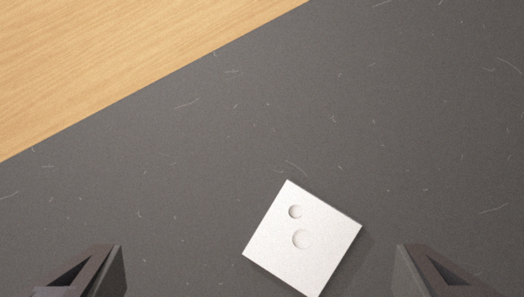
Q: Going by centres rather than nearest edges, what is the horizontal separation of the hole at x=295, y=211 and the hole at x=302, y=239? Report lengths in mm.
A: 29 mm
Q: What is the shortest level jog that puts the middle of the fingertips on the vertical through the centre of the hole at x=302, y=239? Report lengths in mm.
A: 61 mm
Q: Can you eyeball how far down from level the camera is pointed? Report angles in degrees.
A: 83°
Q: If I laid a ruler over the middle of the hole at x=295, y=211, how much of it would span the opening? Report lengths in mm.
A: 15 mm
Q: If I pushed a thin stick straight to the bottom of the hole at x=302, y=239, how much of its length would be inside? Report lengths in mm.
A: 7 mm
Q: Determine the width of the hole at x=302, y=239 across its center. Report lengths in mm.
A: 22 mm
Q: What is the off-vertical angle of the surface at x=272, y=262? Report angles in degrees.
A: 90°
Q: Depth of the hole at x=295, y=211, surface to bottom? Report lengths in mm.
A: 12 mm
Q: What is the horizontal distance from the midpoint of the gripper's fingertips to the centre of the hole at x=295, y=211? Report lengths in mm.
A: 33 mm
